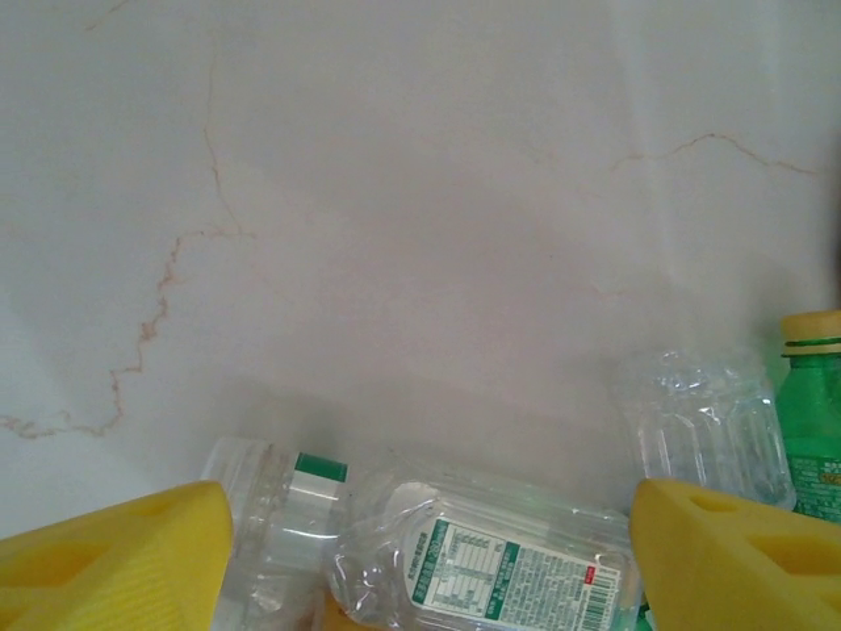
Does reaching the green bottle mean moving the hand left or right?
Right.

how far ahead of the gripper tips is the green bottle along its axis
13 cm.

